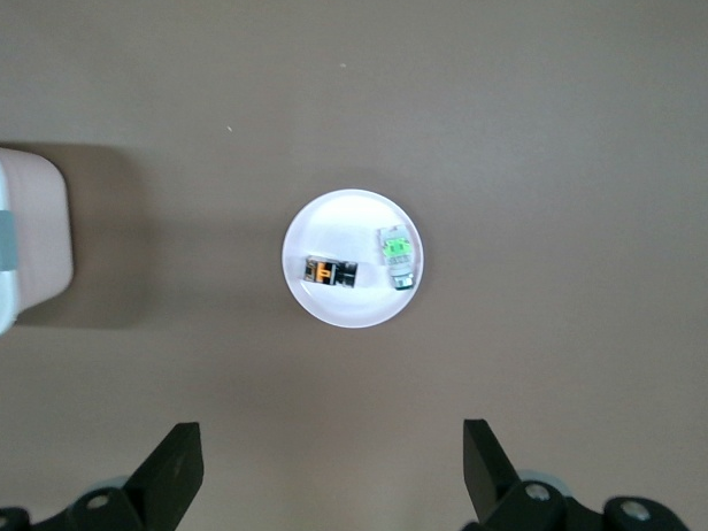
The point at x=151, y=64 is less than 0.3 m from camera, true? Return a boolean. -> False
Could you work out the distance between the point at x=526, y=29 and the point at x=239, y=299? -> Just about 509 mm.
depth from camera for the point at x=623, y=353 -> It's 600 mm away.
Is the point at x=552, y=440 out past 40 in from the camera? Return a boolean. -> False
